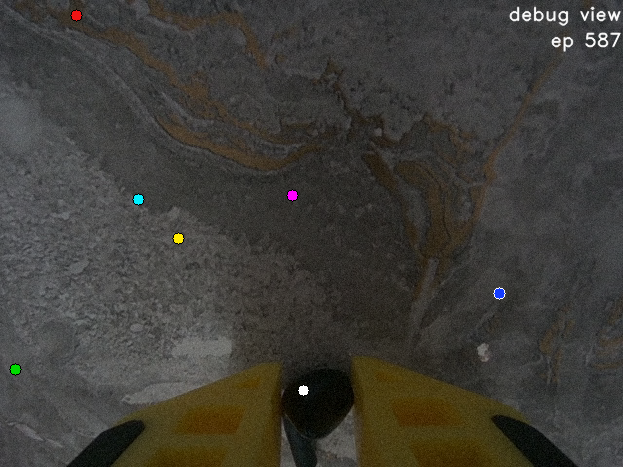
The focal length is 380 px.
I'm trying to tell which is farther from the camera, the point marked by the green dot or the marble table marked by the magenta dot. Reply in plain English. The point marked by the green dot, by depth.
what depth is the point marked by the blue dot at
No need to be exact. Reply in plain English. Close to 9 cm.
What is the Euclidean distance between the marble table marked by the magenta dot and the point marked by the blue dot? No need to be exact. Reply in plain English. Roughly 5 cm in a straight line.
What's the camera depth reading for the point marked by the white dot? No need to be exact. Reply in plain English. Roughly 9 cm from the viewpoint.
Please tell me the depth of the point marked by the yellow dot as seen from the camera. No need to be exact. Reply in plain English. About 9 cm from the camera.
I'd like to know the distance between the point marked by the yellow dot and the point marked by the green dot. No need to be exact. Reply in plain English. Best guess: 6 cm.
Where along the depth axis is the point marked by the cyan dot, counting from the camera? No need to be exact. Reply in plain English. Approximately 9 cm.
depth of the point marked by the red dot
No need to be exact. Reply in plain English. Maybe 8 cm.
